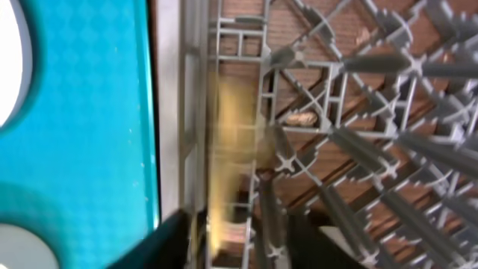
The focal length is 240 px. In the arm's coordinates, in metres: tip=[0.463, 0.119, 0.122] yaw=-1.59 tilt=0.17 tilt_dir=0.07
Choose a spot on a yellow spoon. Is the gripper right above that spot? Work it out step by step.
Yellow spoon: pixel (232, 149)
Going straight down, the gripper lands at: (239, 140)
Offset right in the image ≈ -0.006 m
Offset up in the image ≈ -0.009 m
Image right, in the arm's axes = (cos(yaw), sin(yaw)) = (cos(-1.59), sin(-1.59)) = (-0.019, -1.000)
Image up, in the arm's axes = (-sin(yaw), cos(yaw)) = (1.000, -0.019)
Move = offset right × image right + offset up × image up = -0.006 × (-0.019, -1.000) + (-0.009) × (1.000, -0.019) = (-0.009, 0.006) m
Target = tip + move = (0.463, 0.119) + (-0.009, 0.006) = (0.454, 0.125) m
Distance to move = √((-0.009)² + 0.006²) = 0.011 m
Lined up (within 0.02 m)? 0.011 < 0.02, so yes
